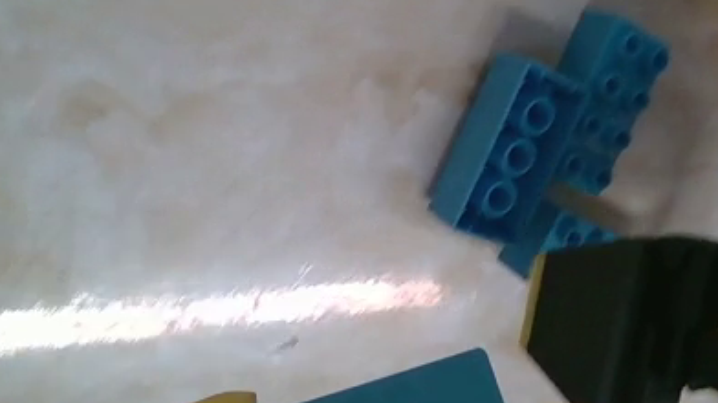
How long is the square blue brick seen at x=504, y=158 in actual size? In cm, please.

6.3 cm.

The square blue brick seen at x=504, y=158 less wide than 6.9 cm? Write 1 for yes and 0 for no.

1

Depth of the square blue brick seen at x=504, y=158 from the viewer? In cm, please.

25.1 cm.

